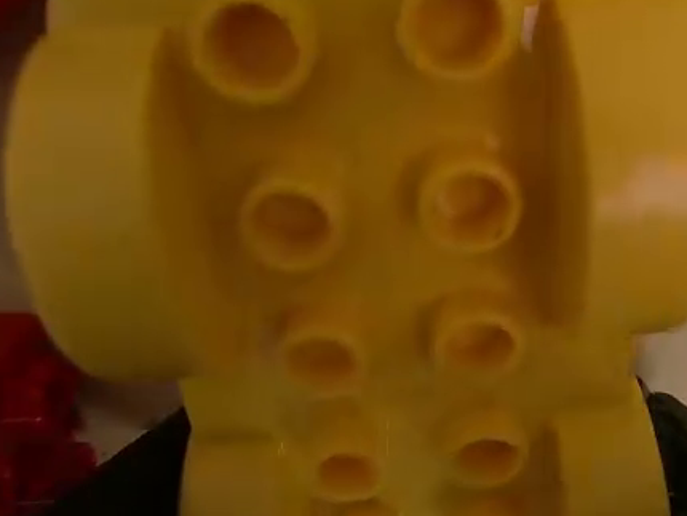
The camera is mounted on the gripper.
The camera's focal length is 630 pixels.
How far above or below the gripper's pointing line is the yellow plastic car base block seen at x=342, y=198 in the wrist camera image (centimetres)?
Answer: Up: 4.8 centimetres
